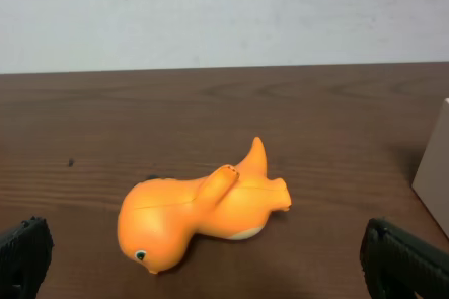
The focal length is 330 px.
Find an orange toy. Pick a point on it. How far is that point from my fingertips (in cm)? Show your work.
Where the fingertips would meet: at (198, 235), depth ≈ 9.5 cm
Orange toy: at (220, 205), depth ≈ 25.1 cm
Forward = object depth − fingertip depth = 25.1 − 9.5 = 15.6 cm
Right of the fingertips ≈ 1.5 cm
Down from the fingertips ≈ 3.2 cm
Straight-line distance = √(forward² + right² + down²) = √(15.6² + 1.5² + 3.2²) = 16.0 cm
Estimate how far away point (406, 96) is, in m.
0.487
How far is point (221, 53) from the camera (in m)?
0.598
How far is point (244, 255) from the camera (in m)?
0.277
